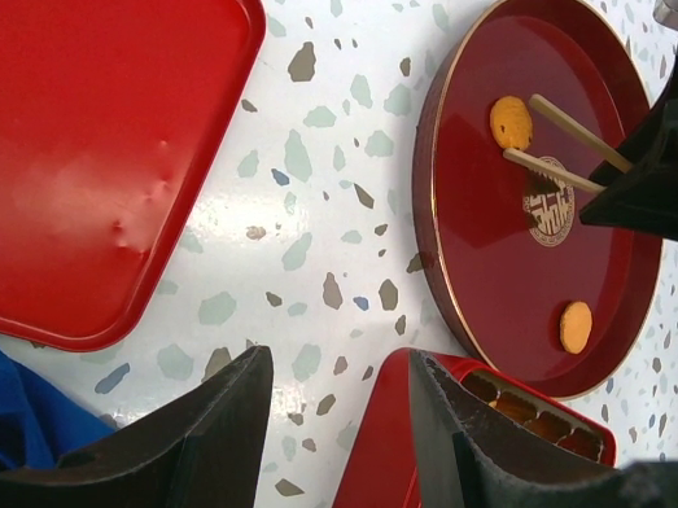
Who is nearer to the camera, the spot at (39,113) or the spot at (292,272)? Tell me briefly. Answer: Looks like the spot at (39,113).
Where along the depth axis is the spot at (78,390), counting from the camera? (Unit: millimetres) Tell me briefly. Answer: Maybe 212mm.
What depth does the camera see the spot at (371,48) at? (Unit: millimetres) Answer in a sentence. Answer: I'd estimate 299mm.
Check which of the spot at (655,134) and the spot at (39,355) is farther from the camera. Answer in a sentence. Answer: The spot at (655,134) is the more distant one.
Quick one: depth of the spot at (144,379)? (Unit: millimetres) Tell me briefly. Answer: 226mm from the camera.
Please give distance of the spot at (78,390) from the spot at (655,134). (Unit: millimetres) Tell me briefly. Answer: Estimated: 374mm.
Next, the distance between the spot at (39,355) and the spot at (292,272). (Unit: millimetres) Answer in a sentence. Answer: The distance is about 118mm.
